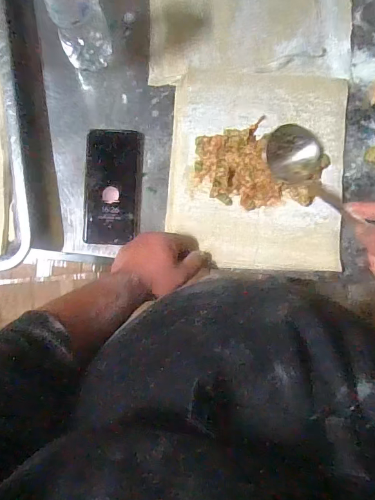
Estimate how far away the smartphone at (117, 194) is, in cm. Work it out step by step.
Opposite edges: (114, 129), (109, 245)
True size parallel to the image plane ≈ 16.6 cm
Size in pixels = √((114 − 109)² + (245 − 129)²) = 116 px
Focal length ≈ 390 px
Depth = focal length × true size ÷ size in pixels = 390 × 16.6 ÷ 116 = 55.8 cm
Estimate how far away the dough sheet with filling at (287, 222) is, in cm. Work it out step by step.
Opposite edges: (256, 74), (256, 269)
True size parallel to the image plane ≈ 27.7 cm
Size in pixels = 269 − 74 = 195 px
Depth = focal length × true size ÷ size in pixels = 390 × 27.7 ÷ 195 = 55.4 cm
